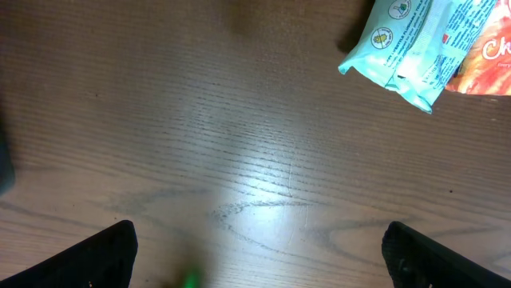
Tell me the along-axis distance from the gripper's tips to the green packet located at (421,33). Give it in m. Estimated 0.106 meters.
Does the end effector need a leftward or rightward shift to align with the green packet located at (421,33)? The answer is right.
